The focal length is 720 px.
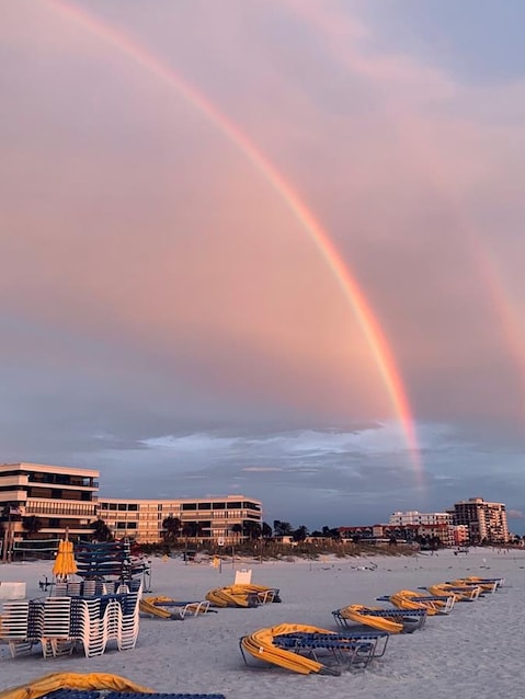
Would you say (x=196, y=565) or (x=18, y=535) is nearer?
(x=196, y=565)

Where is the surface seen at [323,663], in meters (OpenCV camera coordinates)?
(0.90, 4.62, 10.84)

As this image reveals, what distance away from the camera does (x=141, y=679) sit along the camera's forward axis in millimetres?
9843

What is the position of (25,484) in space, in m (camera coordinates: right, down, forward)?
(-26.11, 15.02, 80.56)

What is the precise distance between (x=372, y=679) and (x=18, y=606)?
219 inches

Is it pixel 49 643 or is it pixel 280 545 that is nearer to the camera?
pixel 49 643

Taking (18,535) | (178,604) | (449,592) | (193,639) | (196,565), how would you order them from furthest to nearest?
(18,535), (196,565), (449,592), (178,604), (193,639)

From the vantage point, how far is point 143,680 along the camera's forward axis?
976 cm

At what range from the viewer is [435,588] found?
73.1 ft

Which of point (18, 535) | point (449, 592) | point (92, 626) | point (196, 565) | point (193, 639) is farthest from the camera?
point (18, 535)

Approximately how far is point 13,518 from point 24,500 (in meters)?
4.70

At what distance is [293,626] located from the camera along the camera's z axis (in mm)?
11591

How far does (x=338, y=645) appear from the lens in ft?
34.1

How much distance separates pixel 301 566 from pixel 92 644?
40983 mm

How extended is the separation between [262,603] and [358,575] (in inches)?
751

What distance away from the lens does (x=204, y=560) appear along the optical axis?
5379cm

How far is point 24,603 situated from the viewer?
38.0 ft

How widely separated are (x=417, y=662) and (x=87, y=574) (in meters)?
9.55

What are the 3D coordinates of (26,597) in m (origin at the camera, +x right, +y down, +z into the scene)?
(-7.03, 7.43, 21.94)

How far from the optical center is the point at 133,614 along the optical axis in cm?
1291

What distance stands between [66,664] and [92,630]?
2.12 feet

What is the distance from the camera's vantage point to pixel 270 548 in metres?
68.7
